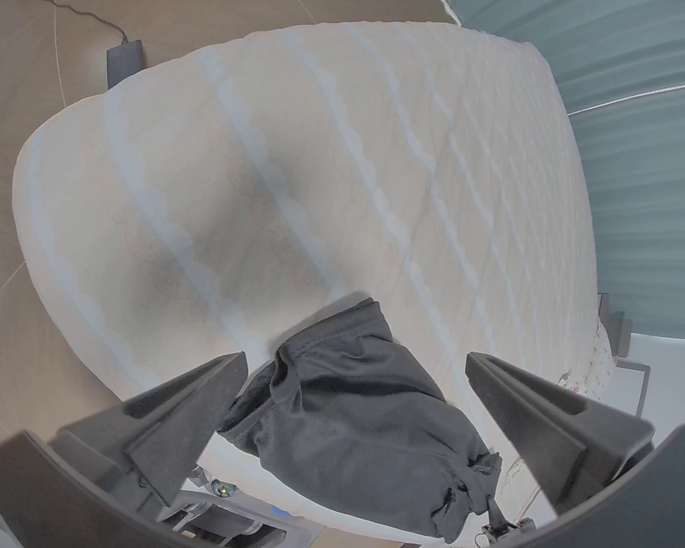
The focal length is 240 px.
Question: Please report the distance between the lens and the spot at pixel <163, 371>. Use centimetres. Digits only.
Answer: 13.3

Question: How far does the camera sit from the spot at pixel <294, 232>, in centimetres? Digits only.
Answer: 16.7

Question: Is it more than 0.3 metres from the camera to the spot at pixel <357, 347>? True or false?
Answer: false

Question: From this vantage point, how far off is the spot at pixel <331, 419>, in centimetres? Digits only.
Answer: 18.1

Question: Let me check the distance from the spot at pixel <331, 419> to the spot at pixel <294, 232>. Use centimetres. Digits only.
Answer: 15.0

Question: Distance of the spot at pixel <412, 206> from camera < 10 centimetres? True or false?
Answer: false

